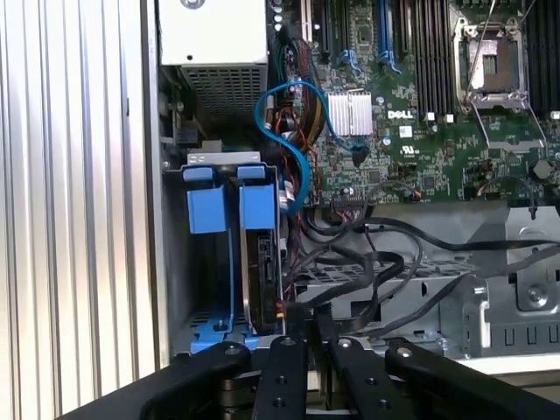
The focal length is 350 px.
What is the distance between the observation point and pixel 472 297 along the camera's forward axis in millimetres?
229

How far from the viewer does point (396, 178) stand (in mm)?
358

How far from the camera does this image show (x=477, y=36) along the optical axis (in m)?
0.364

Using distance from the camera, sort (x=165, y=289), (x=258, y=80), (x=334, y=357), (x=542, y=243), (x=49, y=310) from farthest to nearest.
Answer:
(x=49, y=310) > (x=542, y=243) > (x=258, y=80) > (x=165, y=289) > (x=334, y=357)

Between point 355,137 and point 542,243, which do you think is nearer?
point 542,243

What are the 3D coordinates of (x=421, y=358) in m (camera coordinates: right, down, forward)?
(0.040, 0.041, 0.097)

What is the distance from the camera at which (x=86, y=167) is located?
35.0 centimetres

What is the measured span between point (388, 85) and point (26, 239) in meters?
0.398

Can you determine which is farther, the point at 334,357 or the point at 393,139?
the point at 393,139

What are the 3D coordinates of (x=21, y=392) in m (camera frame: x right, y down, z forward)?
(-0.255, 0.176, 0.339)

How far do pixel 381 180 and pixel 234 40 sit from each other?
21.4 centimetres

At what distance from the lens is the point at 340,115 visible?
347 millimetres

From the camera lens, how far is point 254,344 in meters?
0.205

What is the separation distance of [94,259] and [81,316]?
59 millimetres

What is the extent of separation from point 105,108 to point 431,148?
341mm

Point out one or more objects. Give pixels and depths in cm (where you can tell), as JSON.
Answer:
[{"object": "blue cable", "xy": [303, 164]}, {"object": "disk", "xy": [260, 271], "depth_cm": 21.6}]

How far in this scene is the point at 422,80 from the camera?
358mm

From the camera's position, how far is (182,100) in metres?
0.233
